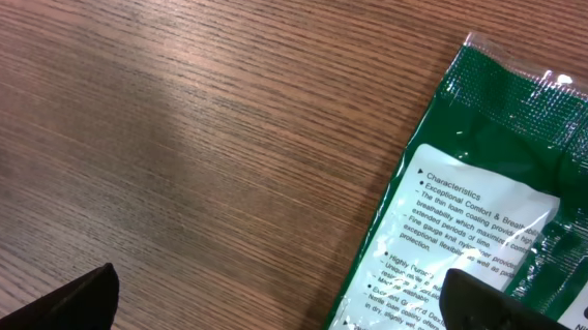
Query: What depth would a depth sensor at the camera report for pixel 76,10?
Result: The image puts pixel 76,10 at a depth of 6.4 inches.
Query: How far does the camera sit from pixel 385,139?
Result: Looking through the camera, pixel 385,139 is about 5.6 inches away.
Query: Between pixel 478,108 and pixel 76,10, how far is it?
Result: The Euclidean distance from pixel 76,10 to pixel 478,108 measures 7.6 inches.
